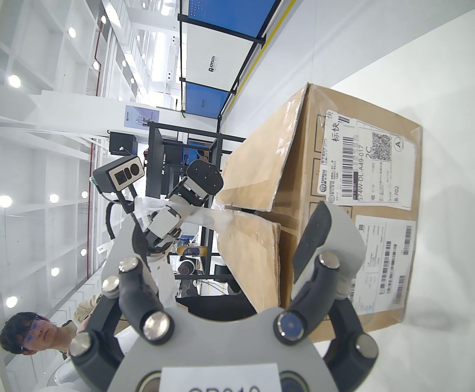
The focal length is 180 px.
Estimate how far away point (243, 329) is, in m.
0.061
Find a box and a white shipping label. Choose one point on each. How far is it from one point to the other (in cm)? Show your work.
Box: at (330, 146), depth ≈ 15.8 cm
White shipping label: at (380, 283), depth ≈ 18.1 cm
Difference in the image plane ≈ 15.1 cm
Depth difference = 18.1 - 15.8 = 2.3 cm
Total distance = √(difference in the image plane² + depth difference²) = √(15.1² + 2.3²) = 15.3 cm
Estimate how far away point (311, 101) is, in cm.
15.2
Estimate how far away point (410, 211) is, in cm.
18.8
